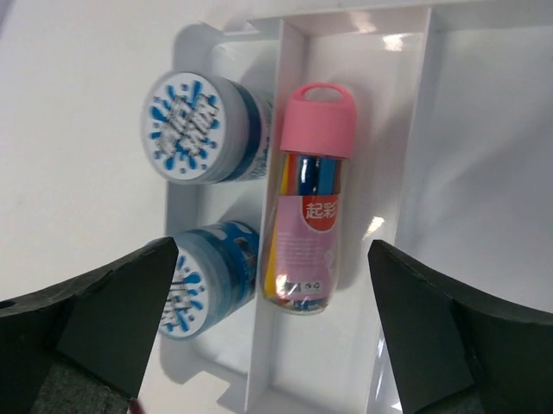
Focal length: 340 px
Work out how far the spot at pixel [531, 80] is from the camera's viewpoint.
17.2 cm
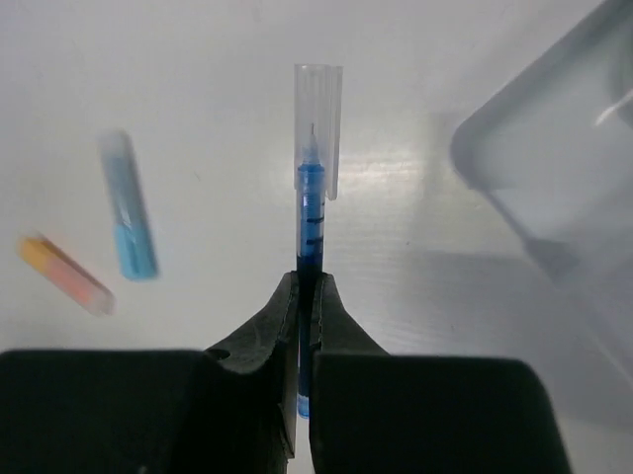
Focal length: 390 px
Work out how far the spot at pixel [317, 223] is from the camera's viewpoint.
13.6 cm
